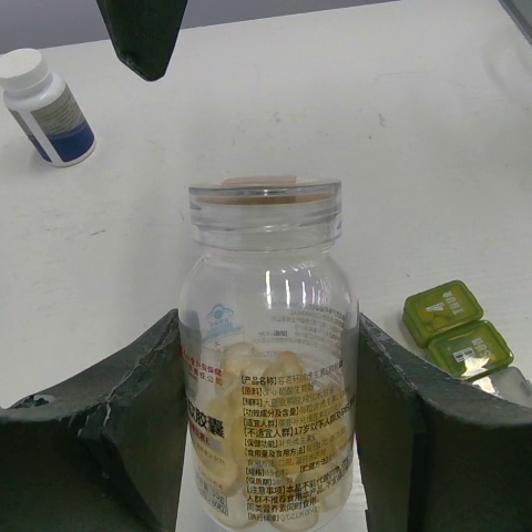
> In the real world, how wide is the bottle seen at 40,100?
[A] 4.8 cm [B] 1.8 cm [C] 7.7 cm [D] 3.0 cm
A
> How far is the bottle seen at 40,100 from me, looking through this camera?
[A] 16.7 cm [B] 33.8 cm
B
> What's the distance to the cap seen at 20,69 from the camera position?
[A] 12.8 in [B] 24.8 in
A
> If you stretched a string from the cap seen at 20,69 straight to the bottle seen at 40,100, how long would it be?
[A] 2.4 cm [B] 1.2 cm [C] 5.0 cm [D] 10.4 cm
A
